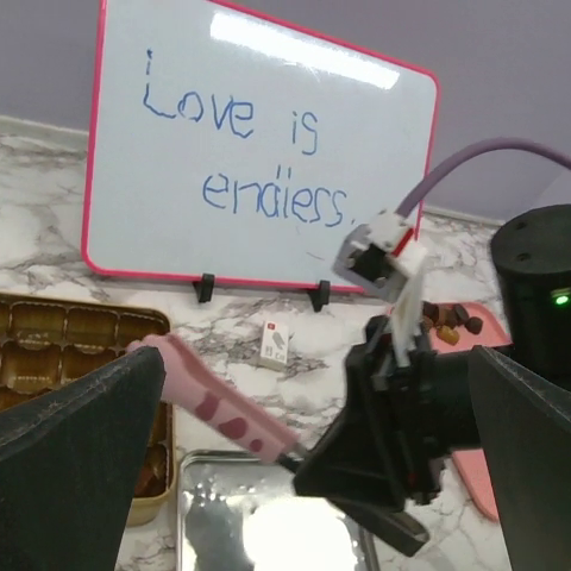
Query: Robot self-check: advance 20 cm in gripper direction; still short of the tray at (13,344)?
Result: No.
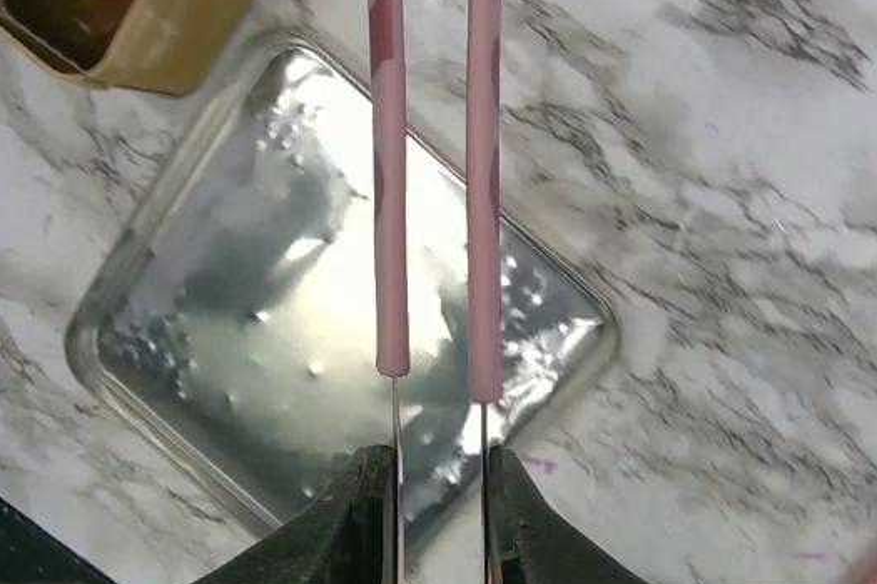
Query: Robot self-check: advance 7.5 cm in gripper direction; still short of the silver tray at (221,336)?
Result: Yes.
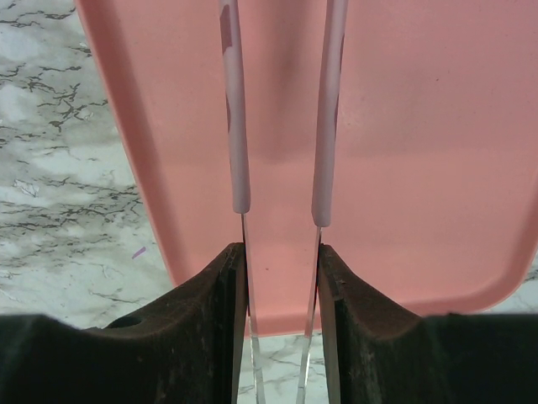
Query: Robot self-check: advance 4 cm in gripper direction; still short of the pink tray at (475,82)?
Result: Yes.
